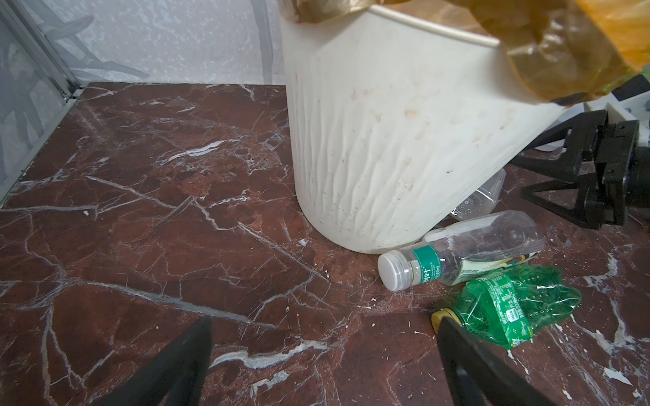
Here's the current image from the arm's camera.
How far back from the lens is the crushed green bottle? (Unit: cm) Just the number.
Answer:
24.4
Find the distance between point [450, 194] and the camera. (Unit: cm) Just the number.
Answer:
19.1
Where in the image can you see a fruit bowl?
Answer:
Fruit bowl not found.
